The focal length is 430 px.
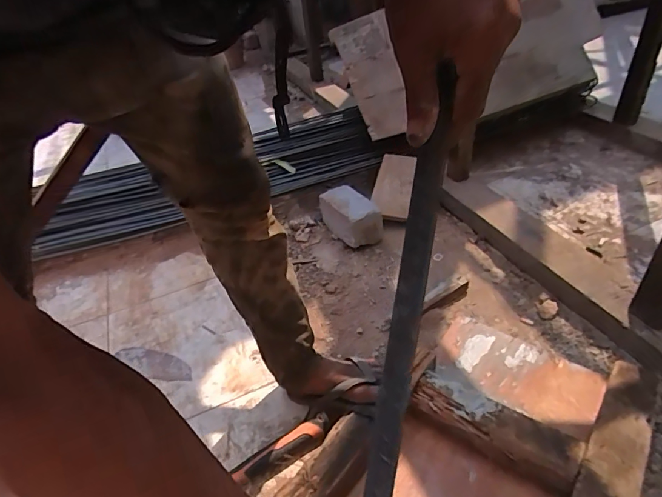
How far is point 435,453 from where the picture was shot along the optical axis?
712mm

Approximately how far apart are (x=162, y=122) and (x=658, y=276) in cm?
83.5

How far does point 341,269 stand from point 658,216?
2.760ft

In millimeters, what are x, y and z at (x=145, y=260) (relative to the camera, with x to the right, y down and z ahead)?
(-542, 36, 1247)

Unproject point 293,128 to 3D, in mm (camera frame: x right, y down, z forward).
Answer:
(-158, -498, 1775)

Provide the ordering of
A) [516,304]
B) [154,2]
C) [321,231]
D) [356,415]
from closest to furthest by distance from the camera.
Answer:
[154,2] < [356,415] < [516,304] < [321,231]

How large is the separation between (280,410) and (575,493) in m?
0.501

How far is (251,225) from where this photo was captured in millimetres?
568

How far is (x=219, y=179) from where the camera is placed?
0.515 m

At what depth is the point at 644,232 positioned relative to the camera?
1.090 metres

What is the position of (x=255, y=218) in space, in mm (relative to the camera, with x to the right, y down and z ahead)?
(-99, -39, 560)

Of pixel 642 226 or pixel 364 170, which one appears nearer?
pixel 642 226

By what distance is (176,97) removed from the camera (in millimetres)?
460

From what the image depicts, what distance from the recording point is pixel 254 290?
2.175ft

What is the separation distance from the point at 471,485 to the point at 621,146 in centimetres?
118.6

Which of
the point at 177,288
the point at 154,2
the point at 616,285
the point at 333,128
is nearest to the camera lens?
the point at 154,2

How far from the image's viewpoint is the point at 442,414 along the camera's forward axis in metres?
0.735

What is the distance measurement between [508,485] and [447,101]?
61.9 cm

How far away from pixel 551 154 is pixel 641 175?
10.35 inches

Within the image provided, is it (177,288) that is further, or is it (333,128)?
(333,128)

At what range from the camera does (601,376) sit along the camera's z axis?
0.790 m

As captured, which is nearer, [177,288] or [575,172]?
[177,288]

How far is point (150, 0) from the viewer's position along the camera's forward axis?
0.421 metres
